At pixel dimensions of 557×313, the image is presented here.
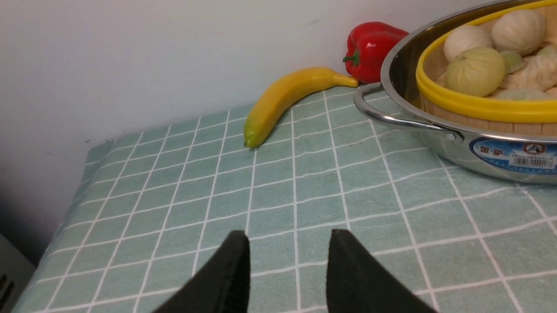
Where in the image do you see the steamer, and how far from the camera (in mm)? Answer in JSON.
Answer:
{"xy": [478, 108], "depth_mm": 304}

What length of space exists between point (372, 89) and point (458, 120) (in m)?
0.097

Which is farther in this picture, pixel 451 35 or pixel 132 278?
pixel 451 35

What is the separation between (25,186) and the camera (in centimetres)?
71.6

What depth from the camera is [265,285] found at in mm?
316

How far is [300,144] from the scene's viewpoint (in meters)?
0.473

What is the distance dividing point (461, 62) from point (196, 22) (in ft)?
1.136

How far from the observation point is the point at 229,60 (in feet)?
1.888

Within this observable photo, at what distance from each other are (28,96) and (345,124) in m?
0.488

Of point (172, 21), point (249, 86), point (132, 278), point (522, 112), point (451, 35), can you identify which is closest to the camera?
point (522, 112)

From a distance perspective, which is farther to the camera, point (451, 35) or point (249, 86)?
point (249, 86)

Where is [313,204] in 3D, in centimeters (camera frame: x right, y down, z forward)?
(3.3, 4.2, 37.8)

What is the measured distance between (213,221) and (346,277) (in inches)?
12.67

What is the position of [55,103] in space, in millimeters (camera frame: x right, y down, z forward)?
(-350, -90, 616)

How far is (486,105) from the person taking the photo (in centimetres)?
30.0

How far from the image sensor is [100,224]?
458 millimetres

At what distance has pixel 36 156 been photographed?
2.219ft

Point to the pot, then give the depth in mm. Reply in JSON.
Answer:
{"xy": [434, 144], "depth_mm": 348}

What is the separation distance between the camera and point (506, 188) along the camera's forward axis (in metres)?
0.327
